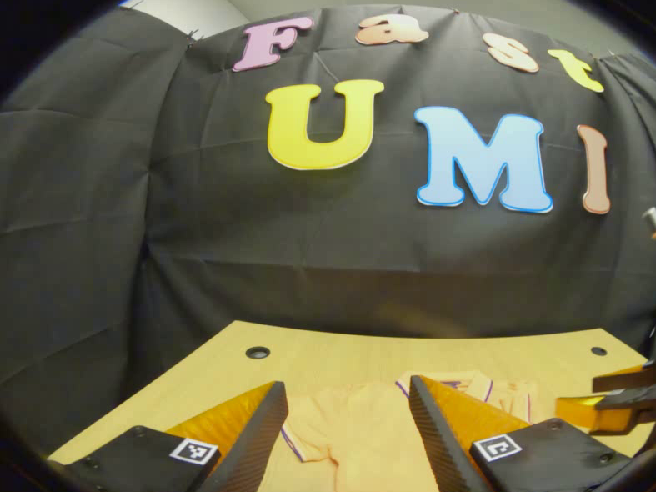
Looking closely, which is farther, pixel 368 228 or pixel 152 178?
pixel 152 178

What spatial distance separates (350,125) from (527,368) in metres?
0.834

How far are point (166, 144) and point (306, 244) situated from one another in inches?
29.13

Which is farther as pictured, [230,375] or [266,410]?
[230,375]

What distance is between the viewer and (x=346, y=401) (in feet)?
1.239

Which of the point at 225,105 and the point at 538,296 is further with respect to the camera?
the point at 225,105

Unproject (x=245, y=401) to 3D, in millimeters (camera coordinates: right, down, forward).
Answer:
(-44, 87, 108)

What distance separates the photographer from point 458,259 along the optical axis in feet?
2.027

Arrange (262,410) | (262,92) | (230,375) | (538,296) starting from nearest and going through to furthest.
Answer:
(262,410), (230,375), (538,296), (262,92)

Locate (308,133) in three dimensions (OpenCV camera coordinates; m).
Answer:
(-0.061, -0.378, 0.727)

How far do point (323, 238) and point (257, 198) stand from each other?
9.43 inches

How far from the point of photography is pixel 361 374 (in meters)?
0.471

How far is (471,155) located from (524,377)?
2.054ft

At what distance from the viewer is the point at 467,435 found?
0.213 feet

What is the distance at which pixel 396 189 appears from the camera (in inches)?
25.96

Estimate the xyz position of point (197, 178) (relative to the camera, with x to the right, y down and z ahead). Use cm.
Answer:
(-43.4, -26.1, 78.9)

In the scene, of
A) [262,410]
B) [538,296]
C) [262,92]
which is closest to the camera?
[262,410]

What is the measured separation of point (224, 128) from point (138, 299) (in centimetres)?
76.3

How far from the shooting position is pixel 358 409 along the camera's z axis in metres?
0.349

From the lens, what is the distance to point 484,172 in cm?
59.1

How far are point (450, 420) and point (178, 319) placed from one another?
98.6 centimetres

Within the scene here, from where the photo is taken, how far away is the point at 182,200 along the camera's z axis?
803mm

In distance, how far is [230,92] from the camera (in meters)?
0.775
